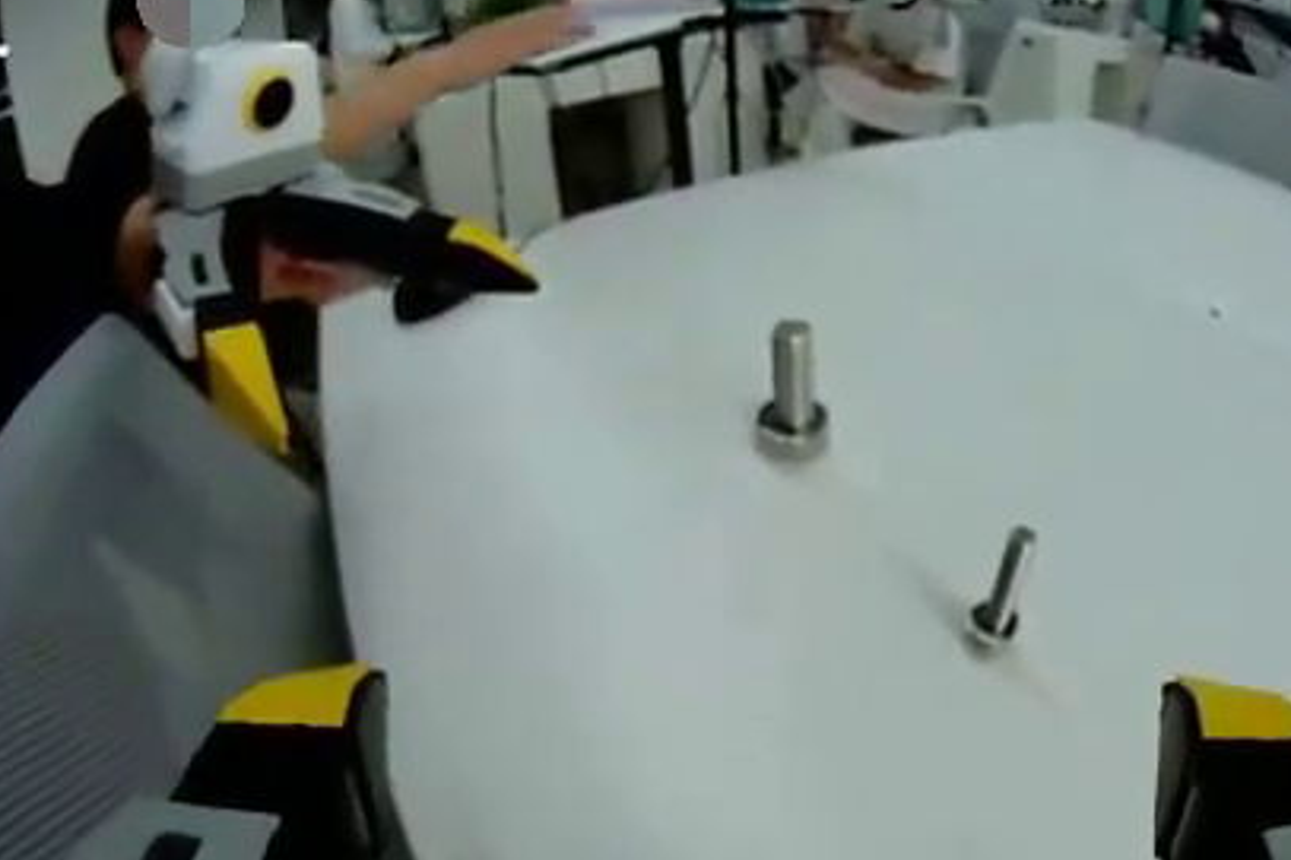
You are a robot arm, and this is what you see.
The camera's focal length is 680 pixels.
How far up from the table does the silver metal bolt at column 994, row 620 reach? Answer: 2.2 inches
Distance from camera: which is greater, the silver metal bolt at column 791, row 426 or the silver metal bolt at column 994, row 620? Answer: the silver metal bolt at column 791, row 426
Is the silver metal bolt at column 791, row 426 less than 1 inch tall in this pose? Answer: nope
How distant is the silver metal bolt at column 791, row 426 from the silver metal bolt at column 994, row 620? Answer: 5.4 inches
